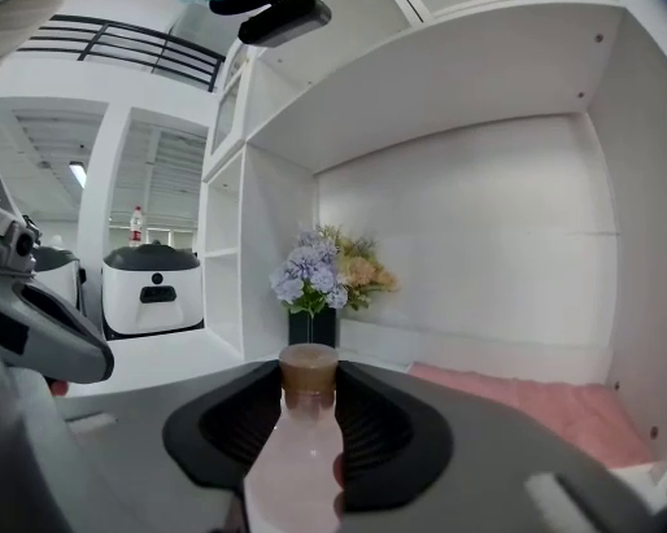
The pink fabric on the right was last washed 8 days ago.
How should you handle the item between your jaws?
Grip it gently and keep it upright
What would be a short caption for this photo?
Robot gripper holding a bottle near white shelves
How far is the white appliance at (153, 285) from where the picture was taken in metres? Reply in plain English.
Close to 0.812 metres.
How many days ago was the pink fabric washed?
It was last washed 8 days ago.
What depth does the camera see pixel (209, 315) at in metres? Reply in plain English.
0.685 metres.
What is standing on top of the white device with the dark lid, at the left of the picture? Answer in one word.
Bottle
